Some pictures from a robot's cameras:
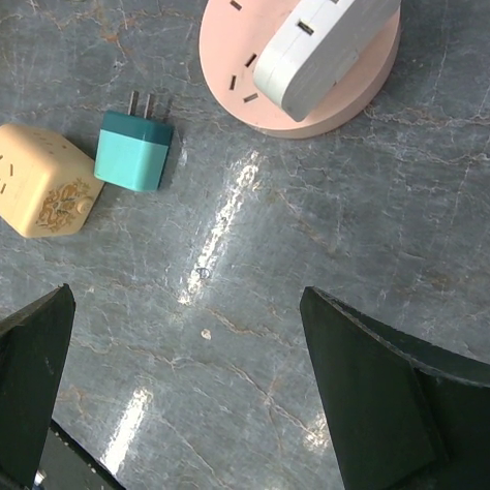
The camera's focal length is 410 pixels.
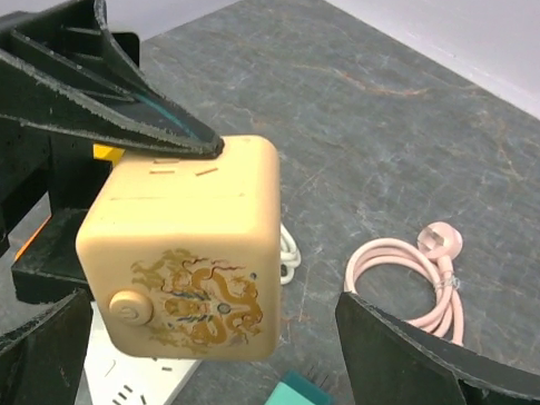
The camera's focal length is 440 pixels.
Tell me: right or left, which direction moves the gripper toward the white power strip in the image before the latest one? right
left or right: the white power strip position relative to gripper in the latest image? left
